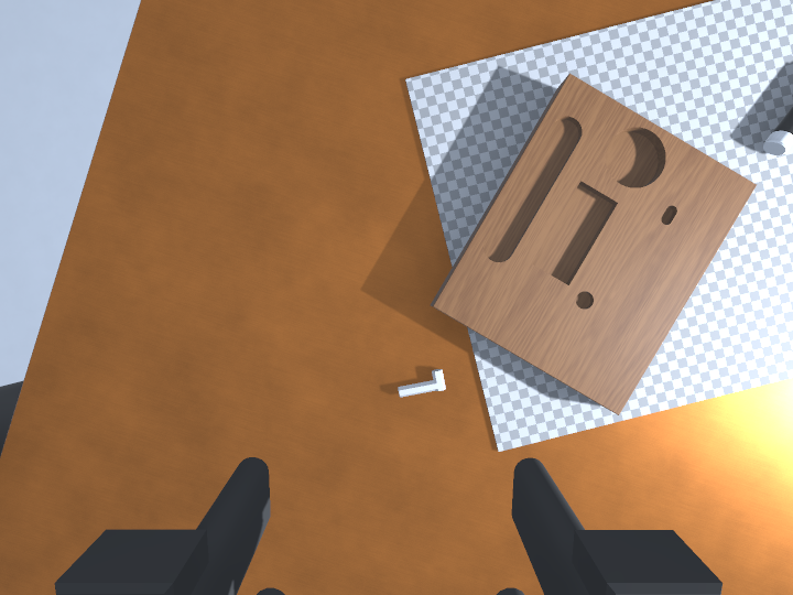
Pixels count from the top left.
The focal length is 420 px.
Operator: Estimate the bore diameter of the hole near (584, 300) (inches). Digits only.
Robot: 0.6
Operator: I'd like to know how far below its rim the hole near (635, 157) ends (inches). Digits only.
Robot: 0.4
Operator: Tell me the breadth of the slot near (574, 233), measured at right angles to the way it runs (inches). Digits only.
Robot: 1.3
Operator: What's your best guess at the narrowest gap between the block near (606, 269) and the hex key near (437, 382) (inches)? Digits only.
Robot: 1.6
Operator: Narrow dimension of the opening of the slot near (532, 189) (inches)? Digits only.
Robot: 0.9
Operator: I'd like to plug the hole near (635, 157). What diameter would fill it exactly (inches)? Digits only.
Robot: 1.8
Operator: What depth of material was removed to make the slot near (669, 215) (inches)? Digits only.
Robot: 0.2
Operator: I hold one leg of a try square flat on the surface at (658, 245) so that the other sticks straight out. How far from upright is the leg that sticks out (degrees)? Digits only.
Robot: 0
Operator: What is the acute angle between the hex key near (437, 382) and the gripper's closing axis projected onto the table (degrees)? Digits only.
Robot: 11
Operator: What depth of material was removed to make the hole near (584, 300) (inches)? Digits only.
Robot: 0.2
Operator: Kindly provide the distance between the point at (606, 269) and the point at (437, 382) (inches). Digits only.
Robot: 6.3
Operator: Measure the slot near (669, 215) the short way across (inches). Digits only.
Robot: 0.3
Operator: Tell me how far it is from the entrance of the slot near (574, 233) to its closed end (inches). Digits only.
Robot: 0.3
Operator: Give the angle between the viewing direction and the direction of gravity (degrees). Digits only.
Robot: 1
